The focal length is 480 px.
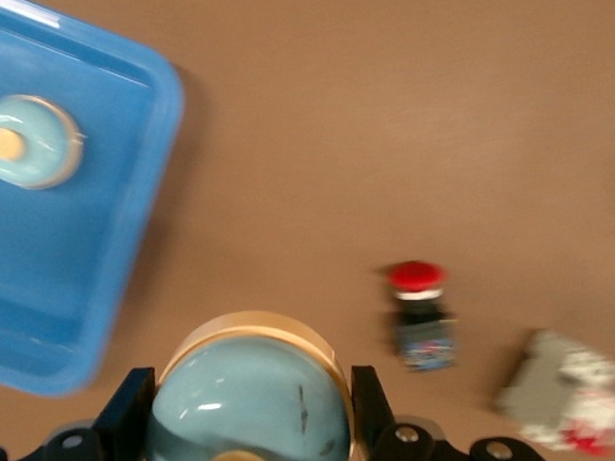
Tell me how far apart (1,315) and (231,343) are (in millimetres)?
310

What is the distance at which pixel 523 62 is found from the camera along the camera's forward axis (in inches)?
13.94

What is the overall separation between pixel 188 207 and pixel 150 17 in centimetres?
13.7

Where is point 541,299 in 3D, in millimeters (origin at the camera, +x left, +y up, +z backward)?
(-190, -56, -397)

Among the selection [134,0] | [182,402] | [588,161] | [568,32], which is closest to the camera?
[182,402]

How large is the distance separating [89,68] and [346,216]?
0.704 ft

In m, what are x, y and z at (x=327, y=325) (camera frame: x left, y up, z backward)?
(-0.016, -0.075, -0.384)

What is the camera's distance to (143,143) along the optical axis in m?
0.310

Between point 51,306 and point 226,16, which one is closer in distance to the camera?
point 226,16

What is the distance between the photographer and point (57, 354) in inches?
13.95

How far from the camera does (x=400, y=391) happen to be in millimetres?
403

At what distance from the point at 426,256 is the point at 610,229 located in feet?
0.496

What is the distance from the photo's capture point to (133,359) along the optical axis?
1.230 feet

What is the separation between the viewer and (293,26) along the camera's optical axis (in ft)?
1.089

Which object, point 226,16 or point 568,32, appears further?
point 568,32

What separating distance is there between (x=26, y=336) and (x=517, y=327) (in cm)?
39.1

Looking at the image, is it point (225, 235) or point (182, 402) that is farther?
point (225, 235)

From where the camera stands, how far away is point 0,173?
0.988 ft

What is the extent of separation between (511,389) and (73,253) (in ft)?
1.200

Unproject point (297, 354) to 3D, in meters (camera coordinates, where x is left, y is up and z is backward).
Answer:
(0.003, -0.034, -0.134)

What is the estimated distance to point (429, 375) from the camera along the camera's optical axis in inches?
15.84

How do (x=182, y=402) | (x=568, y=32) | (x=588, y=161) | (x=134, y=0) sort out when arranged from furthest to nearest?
(x=588, y=161)
(x=568, y=32)
(x=134, y=0)
(x=182, y=402)

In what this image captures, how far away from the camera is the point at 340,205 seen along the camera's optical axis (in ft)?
1.193
